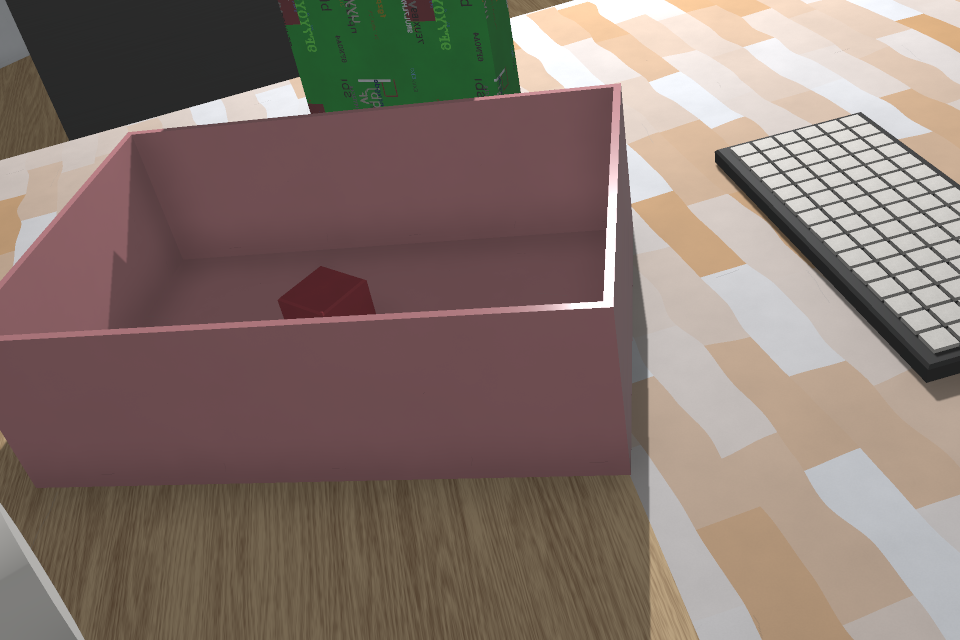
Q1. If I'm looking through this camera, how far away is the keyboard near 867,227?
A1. 69.4 centimeters.

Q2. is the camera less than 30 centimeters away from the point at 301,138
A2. No.

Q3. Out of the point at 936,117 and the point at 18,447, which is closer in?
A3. The point at 18,447.

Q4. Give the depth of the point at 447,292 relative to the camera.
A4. 73.6 centimeters.

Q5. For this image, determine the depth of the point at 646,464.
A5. 57.2 centimeters.

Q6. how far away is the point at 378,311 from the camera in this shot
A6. 73.1 centimeters.

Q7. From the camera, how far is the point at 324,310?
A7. 66.4 centimeters.

